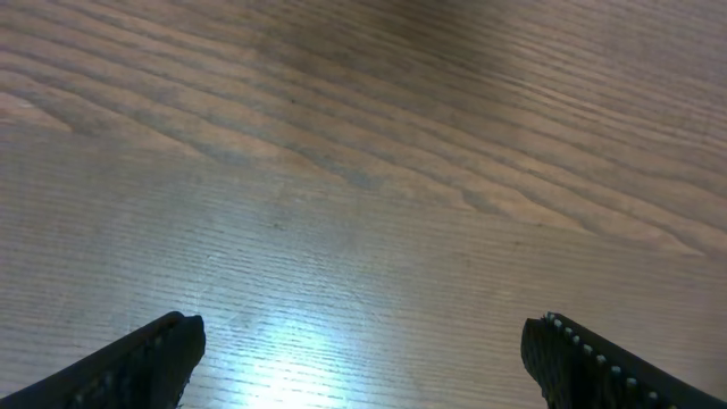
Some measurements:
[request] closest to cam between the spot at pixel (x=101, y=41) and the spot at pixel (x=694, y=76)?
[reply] spot at pixel (x=101, y=41)
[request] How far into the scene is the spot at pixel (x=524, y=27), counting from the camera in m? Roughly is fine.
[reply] 0.25
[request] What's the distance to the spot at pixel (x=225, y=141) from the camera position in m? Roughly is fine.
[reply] 0.22
